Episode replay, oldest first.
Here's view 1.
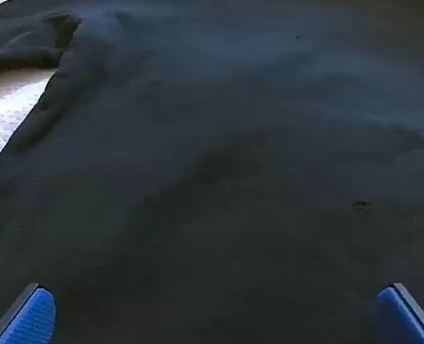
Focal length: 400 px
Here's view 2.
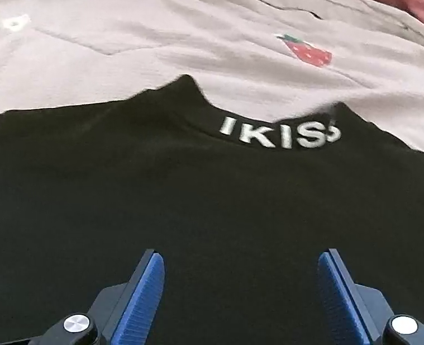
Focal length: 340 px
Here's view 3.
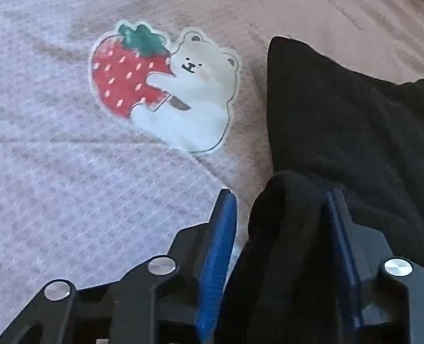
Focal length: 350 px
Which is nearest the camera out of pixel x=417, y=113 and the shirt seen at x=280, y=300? The shirt seen at x=280, y=300.
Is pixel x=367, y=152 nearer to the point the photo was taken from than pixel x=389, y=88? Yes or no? Yes.
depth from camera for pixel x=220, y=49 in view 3 About 21.8 cm.
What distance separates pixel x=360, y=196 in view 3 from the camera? About 15.9 cm.
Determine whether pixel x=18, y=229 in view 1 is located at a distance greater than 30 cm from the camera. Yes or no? No.
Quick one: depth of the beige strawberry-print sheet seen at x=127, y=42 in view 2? About 29.5 cm.
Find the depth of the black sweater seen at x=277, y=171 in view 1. About 19.4 cm.
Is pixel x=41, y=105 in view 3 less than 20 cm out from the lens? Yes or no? Yes.
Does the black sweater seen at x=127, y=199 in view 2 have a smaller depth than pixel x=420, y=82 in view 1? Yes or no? Yes.
